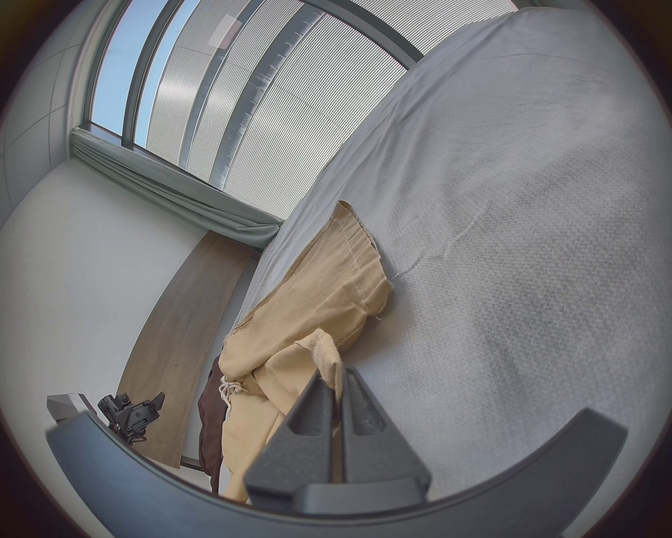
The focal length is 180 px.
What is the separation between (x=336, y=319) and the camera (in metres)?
0.117

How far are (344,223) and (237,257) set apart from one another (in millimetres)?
1256

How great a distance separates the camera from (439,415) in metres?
0.061

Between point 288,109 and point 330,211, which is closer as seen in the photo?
point 330,211

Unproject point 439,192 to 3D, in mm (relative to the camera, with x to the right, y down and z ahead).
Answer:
(81, -60, 123)

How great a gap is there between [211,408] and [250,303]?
1.399 feet

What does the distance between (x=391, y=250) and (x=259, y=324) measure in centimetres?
28.4

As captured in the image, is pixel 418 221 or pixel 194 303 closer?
pixel 418 221

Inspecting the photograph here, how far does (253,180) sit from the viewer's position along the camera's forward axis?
107.7 centimetres

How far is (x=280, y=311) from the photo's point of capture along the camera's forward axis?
0.236 meters

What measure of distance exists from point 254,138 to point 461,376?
1.307 m

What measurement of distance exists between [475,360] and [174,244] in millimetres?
1532

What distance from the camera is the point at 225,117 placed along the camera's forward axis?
0.787m

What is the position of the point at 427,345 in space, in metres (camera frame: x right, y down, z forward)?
(0.049, 0.040, 0.085)

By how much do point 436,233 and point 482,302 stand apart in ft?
0.186

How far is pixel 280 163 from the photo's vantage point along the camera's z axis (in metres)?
1.022

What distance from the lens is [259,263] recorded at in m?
1.221

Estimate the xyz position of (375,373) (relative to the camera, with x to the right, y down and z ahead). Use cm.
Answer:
(2.6, 6.5, 10.3)

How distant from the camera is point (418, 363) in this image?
0.084 meters

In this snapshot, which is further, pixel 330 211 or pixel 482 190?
pixel 330 211

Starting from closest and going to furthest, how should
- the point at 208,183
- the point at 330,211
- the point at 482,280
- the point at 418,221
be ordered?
the point at 482,280 → the point at 418,221 → the point at 330,211 → the point at 208,183

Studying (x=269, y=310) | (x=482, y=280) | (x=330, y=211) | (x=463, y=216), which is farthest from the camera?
(x=330, y=211)

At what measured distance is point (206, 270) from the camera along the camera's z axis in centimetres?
105.8
